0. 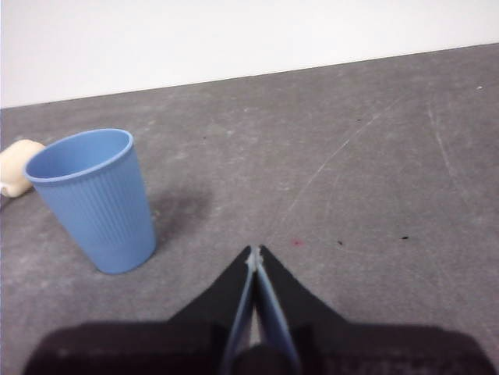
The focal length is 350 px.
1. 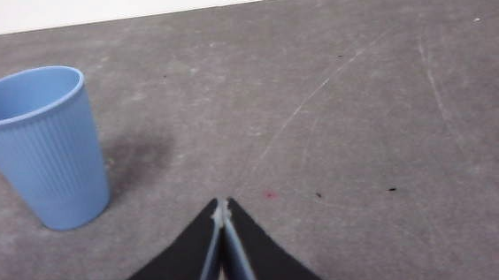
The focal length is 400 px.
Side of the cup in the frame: left.
